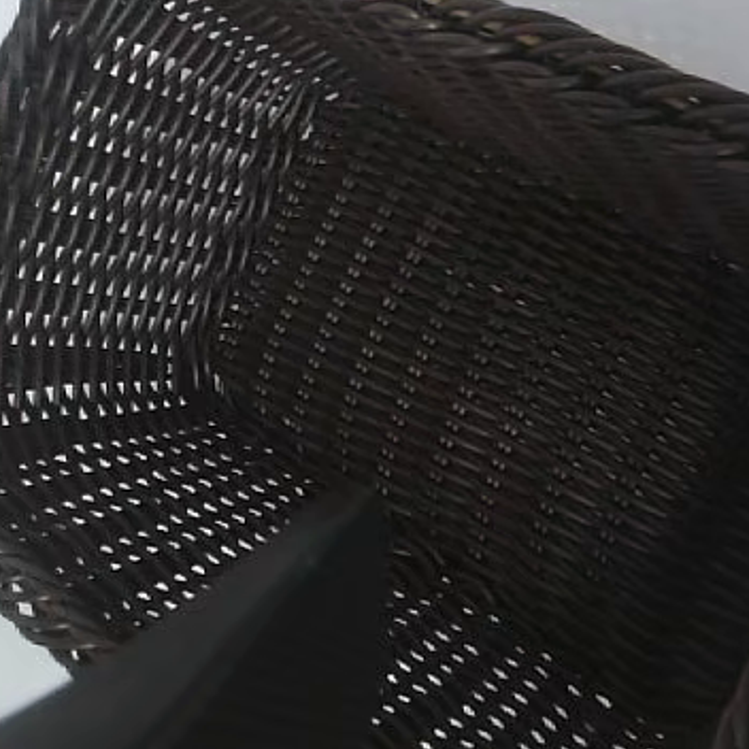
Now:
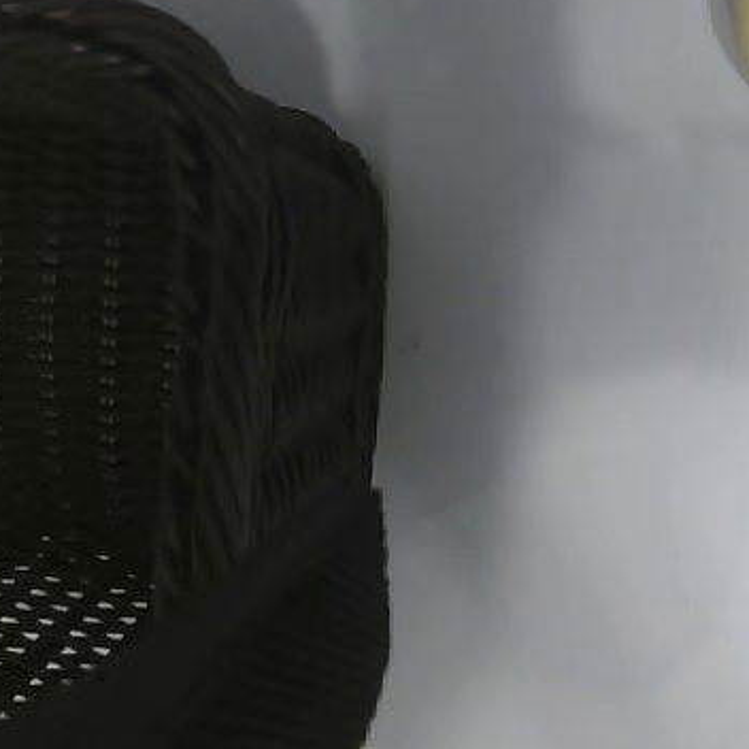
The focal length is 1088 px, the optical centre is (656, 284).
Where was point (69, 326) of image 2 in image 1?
[541, 397]
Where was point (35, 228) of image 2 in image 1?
[539, 298]
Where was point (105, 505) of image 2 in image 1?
[517, 576]
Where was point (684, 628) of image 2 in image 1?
out of view
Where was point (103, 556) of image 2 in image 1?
[497, 625]
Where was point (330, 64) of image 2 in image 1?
out of view
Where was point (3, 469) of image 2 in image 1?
[431, 508]
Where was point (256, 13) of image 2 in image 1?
out of view
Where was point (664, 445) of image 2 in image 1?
out of view
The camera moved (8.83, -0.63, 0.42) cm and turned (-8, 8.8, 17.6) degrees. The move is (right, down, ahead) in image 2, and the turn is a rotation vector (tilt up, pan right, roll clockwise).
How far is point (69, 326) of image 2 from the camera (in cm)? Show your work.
In image 1: (541, 397)
Lens distortion: small
Without the rotation = (541, 397) rotated by (8, -8.8, -17.6) degrees = (389, 304)
Disparity in x = 389 - 69 = 320 px
Pixels from centre = 389 - 656 = -267 px
Depth = (focal length · move right - pixels from centre · move ahead) / disparity = (1088 · 8.83 - (-267) · 0.42) / 320 = (9607.04 - (-112.14)) / 320 = 9719.18 / 320 = 30.4 cm
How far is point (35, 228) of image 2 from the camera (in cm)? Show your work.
In image 1: (539, 298)
Lens distortion: too large to triangulate
Estimated depth ≈ 31.3 cm
